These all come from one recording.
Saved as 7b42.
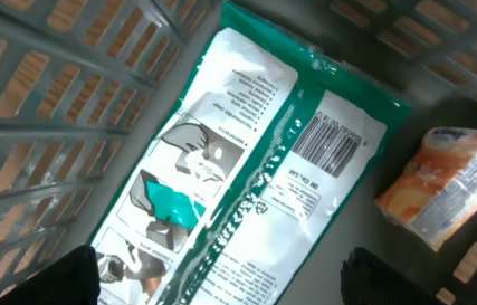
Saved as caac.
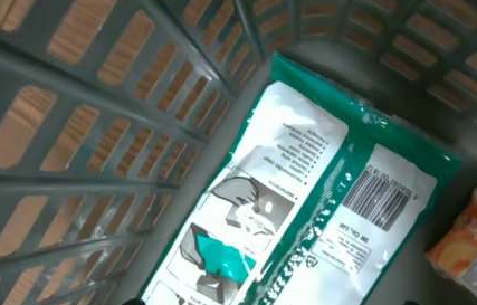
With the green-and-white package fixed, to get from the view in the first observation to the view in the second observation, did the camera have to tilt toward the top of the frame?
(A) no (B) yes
(B) yes

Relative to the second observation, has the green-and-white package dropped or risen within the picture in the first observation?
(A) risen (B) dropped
(A) risen

